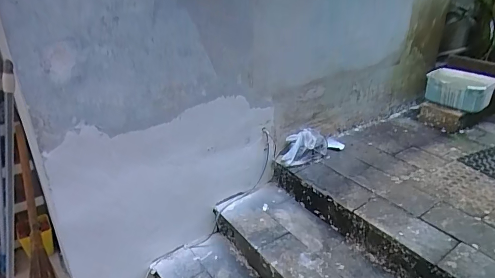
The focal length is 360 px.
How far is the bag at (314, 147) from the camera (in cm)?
165.5
